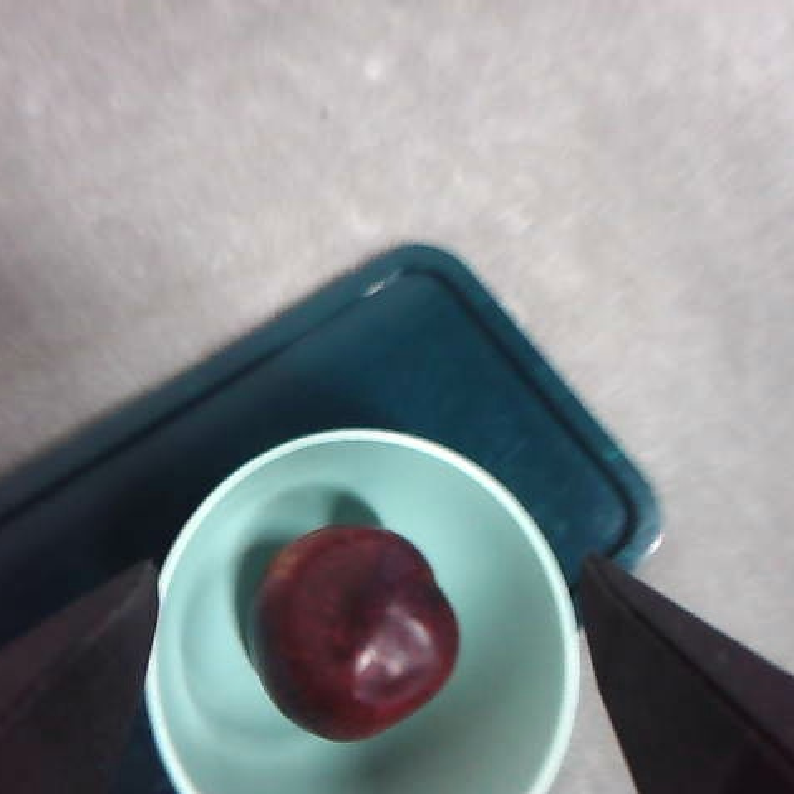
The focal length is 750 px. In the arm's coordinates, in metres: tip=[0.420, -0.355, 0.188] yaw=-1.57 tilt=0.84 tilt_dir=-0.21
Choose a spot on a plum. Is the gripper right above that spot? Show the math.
Plum: at (355, 630)
Spot straight below the gripper: (297, 660)
Error right in the image ≈ 0.015 m
Error up in the image ≈ 0.007 m
Image right, in the arm's axes = (cos(yaw), sin(yaw)) = (cos(-1.57), sin(-1.57)) = (0.001, -1.000)
Image up, in the arm's axes = (-sin(yaw), cos(yaw)) = (1.000, 0.001)
Move = error right * image right + error up * image up = 0.015 * (0.001, -1.000) + 0.007 * (1.000, 0.001) = (0.007, -0.015) m
New position = tip + move = (0.420, -0.355) + (0.007, -0.015) = (0.427, -0.370) m
Distance to move = sqrt(0.007^2 + (-0.015)^2) = 0.017 m
Lined up (within 0.02 m)? 0.017 < 0.02, so yes
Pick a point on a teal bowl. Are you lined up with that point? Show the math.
Teal bowl: at (526, 665)
Spot straight below the gripper: (297, 660)
Error right in the image ≈ 0.072 m
Error up in the image ≈ 0.001 m
Image right, in the arm's axes = (cos(yaw), sin(yaw)) = (cos(-1.57), sin(-1.57)) = (0.001, -1.000)
Image up, in the arm's axes = (-sin(yaw), cos(yaw)) = (1.000, 0.001)
Move = error right * image right + error up * image up = 0.072 * (0.001, -1.000) + 0.001 * (1.000, 0.001) = (0.001, -0.072) m
New position = tip + move = (0.420, -0.355) + (0.001, -0.072) = (0.421, -0.427) m
Distance to move = sqrt(0.001^2 + (-0.072)^2) = 0.072 m
Lined up (within 0.02 m)? 0.072 >= 0.02, so no
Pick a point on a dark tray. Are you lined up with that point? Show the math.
Dark tray: at (459, 367)
Spot straight below the gripper: (297, 660)
Error right in the image ≈ 0.068 m
Error up in the image ≈ 0.121 m
Image right, in the arm's axes = (cos(yaw), sin(yaw)) = (cos(-1.57), sin(-1.57)) = (0.001, -1.000)
Image up, in the arm's axes = (-sin(yaw), cos(yaw)) = (1.000, 0.001)
Move = error right * image right + error up * image up = 0.068 * (0.001, -1.000) + 0.121 * (1.000, 0.001) = (0.121, -0.068) m
New position = tip + move = (0.420, -0.355) + (0.121, -0.068) = (0.541, -0.423) m
Distance to move = sqrt(0.121^2 + (-0.068)^2) = 0.139 m
Lined up (within 0.02 m)? 0.139 >= 0.02, so no
